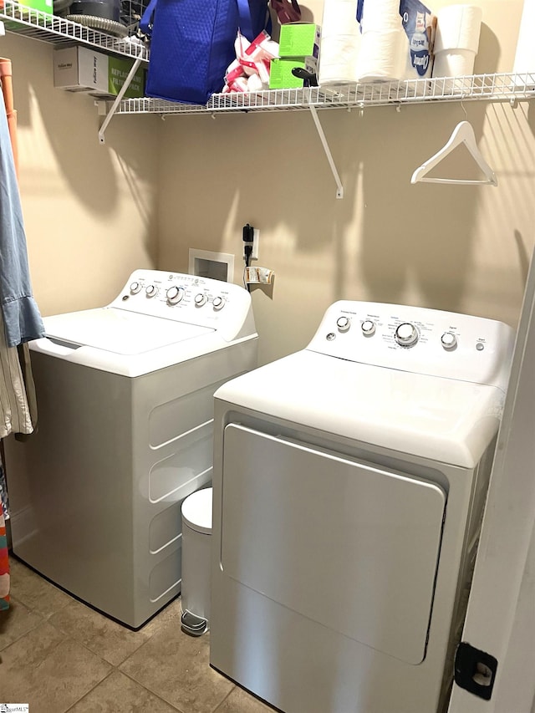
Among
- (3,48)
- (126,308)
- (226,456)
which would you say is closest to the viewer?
(226,456)

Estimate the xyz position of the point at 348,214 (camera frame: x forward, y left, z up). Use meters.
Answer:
(2.00, -0.29, 0.51)

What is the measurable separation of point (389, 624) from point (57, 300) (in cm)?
162

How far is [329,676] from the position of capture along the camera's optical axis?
4.73ft

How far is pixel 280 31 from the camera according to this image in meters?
1.84

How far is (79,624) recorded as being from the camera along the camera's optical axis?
1.85m

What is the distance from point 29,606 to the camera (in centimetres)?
191

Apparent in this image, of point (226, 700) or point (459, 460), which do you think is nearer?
point (459, 460)

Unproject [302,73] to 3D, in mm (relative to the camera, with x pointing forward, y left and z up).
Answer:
(1638, -101, 824)

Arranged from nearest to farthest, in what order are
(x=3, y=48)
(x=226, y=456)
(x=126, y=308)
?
(x=226, y=456) → (x=3, y=48) → (x=126, y=308)

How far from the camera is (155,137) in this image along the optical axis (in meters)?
2.41

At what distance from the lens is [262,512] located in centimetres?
144

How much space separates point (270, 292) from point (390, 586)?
1.27 metres

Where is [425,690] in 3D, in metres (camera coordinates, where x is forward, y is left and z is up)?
(1.30, -0.37, -0.77)

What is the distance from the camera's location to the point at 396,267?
194cm

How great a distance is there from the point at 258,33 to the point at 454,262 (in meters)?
1.03

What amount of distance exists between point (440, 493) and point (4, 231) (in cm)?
125

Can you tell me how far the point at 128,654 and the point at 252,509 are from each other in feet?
2.33

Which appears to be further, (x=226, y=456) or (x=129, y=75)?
(x=129, y=75)

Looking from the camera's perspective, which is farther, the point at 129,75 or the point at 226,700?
the point at 129,75

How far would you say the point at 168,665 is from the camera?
171 cm

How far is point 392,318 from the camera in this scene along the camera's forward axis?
1.77 metres

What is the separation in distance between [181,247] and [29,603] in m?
1.50
